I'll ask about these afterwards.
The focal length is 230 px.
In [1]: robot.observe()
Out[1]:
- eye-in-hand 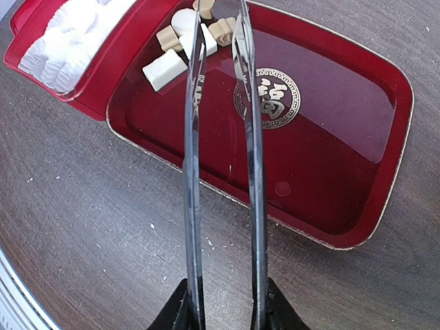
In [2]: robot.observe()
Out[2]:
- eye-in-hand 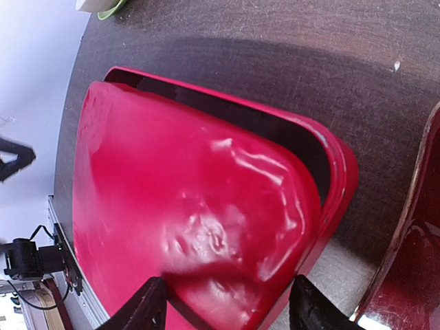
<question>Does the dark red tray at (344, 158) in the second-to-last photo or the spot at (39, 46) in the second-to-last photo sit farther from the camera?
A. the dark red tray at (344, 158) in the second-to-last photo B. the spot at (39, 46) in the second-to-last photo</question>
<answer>B</answer>
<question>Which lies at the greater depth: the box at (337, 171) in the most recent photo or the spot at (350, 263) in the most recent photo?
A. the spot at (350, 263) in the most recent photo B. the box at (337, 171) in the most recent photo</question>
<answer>A</answer>
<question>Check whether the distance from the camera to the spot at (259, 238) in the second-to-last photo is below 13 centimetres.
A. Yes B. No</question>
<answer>A</answer>
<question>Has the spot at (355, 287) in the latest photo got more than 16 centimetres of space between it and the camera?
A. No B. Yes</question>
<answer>A</answer>
